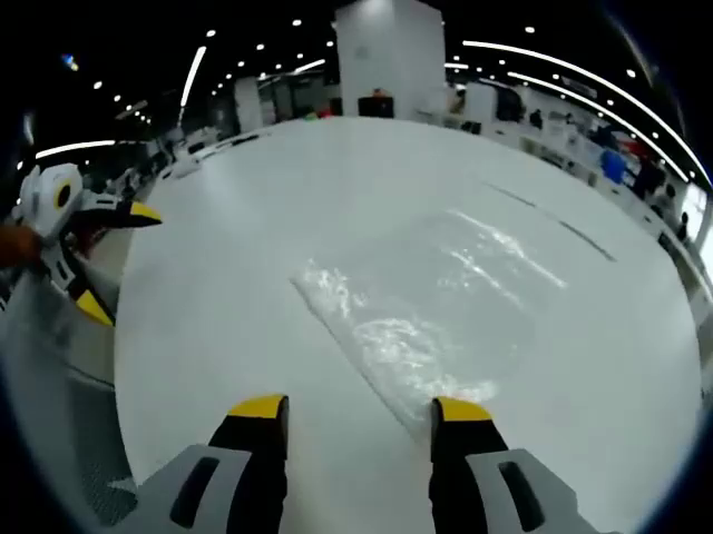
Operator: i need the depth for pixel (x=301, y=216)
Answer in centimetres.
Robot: Roughly 27.5 cm.
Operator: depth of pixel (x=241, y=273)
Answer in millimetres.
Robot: Roughly 206 mm.
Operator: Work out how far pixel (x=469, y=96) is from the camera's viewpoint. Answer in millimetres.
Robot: Roughly 1453 mm.
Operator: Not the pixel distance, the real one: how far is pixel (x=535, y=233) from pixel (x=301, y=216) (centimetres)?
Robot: Roughly 30.5 cm.
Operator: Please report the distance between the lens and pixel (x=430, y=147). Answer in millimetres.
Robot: Roughly 533 mm.
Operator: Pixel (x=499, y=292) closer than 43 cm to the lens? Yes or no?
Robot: Yes.
